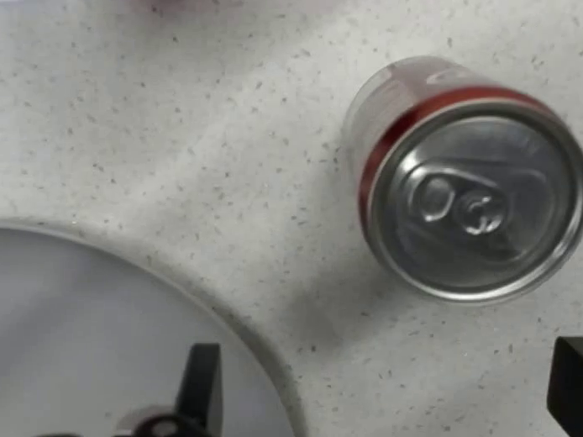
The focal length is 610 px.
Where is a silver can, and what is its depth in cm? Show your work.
Pixel: (464, 154)
Opposite edges: (415, 287), (503, 85)
Apparent size = √((503 - 415)² + (287 - 85)²) = 220 px
True size ≈ 5.3 cm
Depth = focal length · true size / apparent size = 610 · 5.3 / 220 = 14.7 cm
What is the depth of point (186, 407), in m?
0.125
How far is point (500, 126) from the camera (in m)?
0.144
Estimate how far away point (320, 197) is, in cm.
25.9
